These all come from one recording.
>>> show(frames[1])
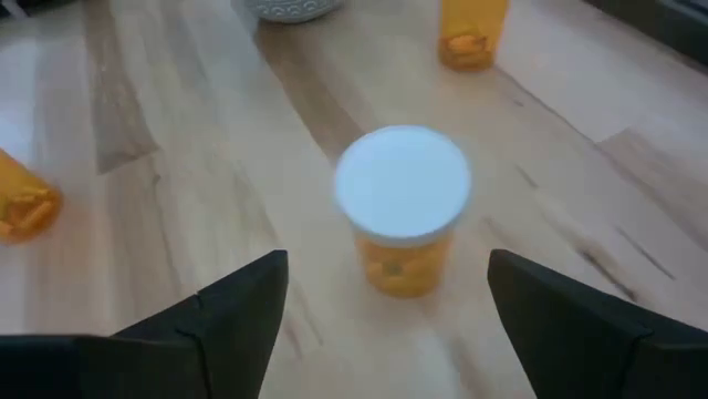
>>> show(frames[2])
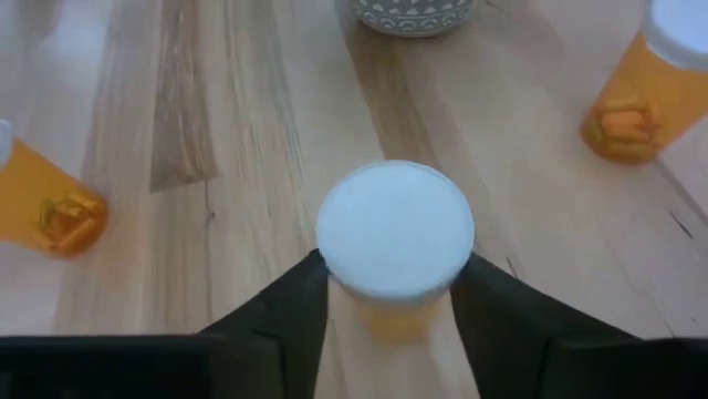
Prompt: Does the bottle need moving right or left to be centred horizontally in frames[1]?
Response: left

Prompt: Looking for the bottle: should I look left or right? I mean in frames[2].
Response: right

